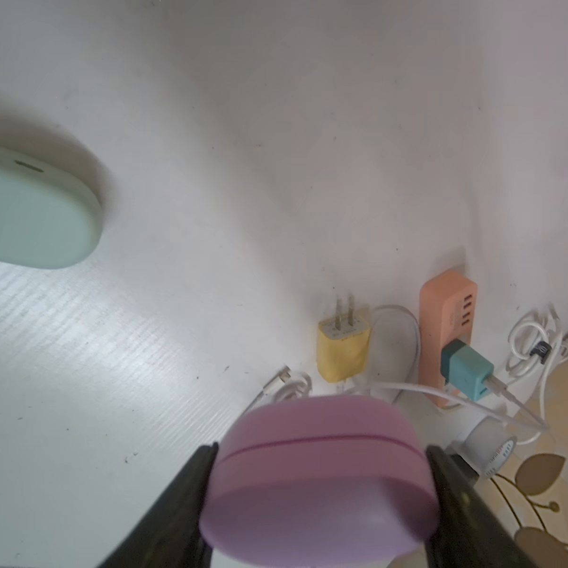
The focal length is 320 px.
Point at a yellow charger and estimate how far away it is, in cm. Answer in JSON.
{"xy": [343, 351], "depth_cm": 25.7}
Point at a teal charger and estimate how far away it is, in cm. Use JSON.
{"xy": [467, 370], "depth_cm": 30.9}
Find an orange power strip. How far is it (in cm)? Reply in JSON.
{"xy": [447, 299], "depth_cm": 30.1}
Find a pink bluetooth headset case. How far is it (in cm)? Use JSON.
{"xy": [324, 472], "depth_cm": 6.5}
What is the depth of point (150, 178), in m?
0.164
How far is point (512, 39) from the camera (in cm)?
25.6
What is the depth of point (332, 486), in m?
0.065
